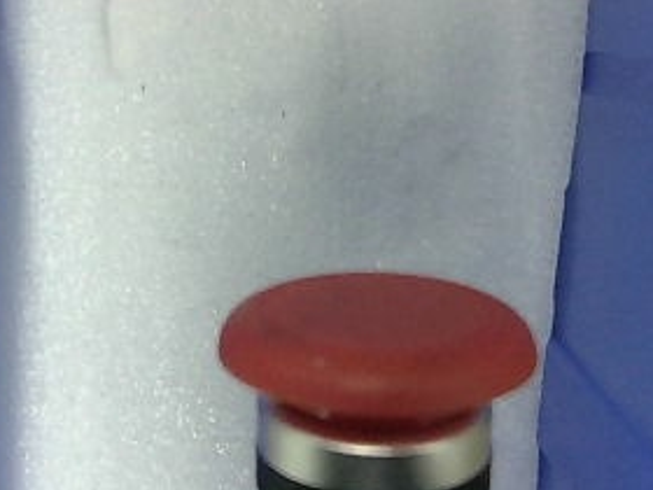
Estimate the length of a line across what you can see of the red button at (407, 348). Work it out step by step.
Actual span: about 3.7 cm
Opposite edges: (220, 348), (535, 348)
Span in pixels = 535 - 220 = 315 px
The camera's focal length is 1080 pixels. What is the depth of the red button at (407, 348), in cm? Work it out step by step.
Distance from the camera = focal length * actual span / span in pixels = 1080 * 3.7 / 315 = 12.7 cm
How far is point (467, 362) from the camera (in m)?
0.120
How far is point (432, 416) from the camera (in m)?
0.122
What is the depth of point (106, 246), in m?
0.293
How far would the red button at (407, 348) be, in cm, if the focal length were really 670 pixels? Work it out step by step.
Distance from the camera = focal length * actual span / span in pixels = 670 * 3.7 / 315 = 7.9 cm
